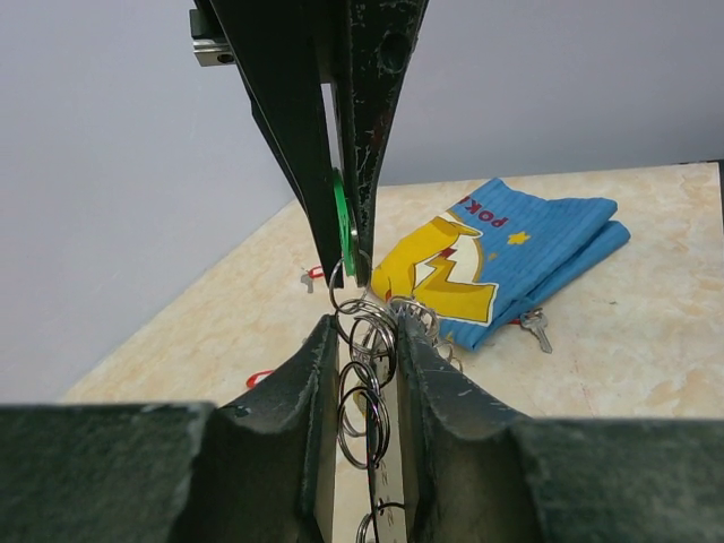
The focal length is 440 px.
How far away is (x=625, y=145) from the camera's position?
2.126 feet

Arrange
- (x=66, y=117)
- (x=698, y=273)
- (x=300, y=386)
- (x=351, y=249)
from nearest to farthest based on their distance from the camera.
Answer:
(x=300, y=386) < (x=351, y=249) < (x=698, y=273) < (x=66, y=117)

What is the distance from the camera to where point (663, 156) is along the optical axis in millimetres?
631

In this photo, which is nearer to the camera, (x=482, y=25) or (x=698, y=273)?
(x=698, y=273)

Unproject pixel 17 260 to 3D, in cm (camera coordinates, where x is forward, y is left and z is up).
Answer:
(54.4, 43.6, 1.4)

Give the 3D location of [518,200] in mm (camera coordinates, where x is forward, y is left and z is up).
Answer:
(559, -191, 91)

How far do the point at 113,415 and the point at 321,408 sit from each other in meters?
0.046

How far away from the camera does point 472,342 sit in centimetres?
39.9

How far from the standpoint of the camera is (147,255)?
0.679 metres

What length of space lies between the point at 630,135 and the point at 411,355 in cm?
68.1

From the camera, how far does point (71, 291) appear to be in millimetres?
594

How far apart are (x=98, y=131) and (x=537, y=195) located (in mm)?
619

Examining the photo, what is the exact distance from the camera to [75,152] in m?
0.588

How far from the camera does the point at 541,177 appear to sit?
655 mm

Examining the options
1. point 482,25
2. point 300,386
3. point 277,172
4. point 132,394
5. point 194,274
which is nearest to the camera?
point 300,386

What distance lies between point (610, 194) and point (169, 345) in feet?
2.023

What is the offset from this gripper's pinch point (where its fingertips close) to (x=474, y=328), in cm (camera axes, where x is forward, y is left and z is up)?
(25.4, -9.6, -3.2)

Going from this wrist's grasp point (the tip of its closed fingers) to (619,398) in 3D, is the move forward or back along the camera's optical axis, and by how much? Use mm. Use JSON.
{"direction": "forward", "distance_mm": 181}

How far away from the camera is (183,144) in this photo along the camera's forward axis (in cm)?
71.6

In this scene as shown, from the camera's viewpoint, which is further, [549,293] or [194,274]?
[194,274]

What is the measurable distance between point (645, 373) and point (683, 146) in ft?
1.437

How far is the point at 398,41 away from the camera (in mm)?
106

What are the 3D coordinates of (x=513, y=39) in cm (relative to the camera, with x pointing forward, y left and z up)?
(63.8, -21.2, 34.0)

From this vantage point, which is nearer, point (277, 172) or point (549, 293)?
point (549, 293)

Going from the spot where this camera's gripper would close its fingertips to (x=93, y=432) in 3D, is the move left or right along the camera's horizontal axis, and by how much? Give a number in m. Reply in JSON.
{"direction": "left", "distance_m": 0.022}

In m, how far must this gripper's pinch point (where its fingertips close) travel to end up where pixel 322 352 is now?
0.040

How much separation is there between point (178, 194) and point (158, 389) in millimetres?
332
